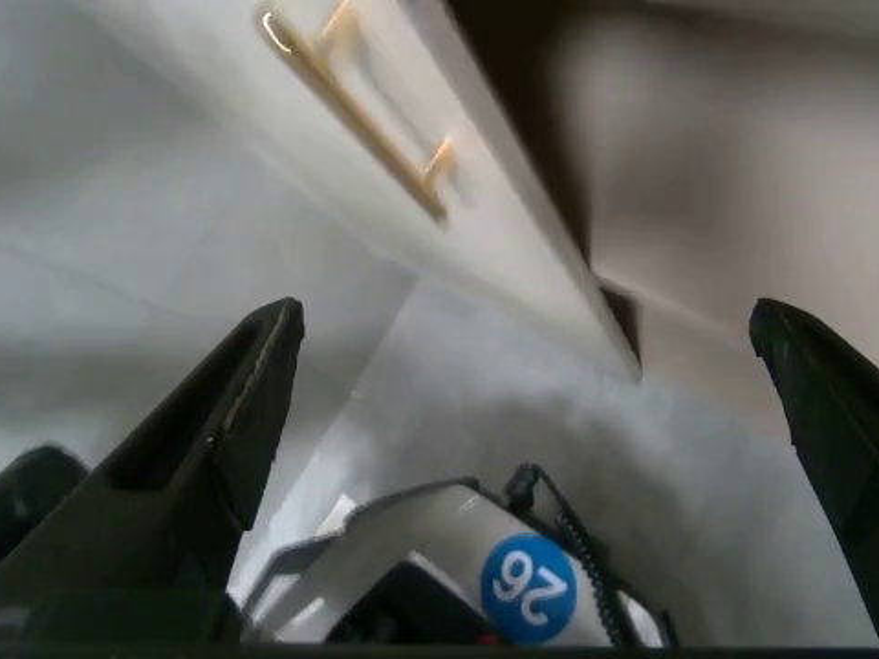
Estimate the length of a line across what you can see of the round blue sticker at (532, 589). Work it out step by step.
Real size ≈ 9.6 cm
Opposite edges: (480, 589), (575, 589)
Size in pixels = 575 − 480 = 95 px
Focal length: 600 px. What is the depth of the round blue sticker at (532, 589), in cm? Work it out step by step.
Depth = focal length × real size / size in pixels = 600 × 9.6 / 95 = 60.6 cm
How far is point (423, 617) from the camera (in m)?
0.61
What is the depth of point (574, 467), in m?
0.84
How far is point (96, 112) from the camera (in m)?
0.55
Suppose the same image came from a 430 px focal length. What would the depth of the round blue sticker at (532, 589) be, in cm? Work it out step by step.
Depth = focal length × real size / size in pixels = 430 × 9.6 / 95 = 43.5 cm
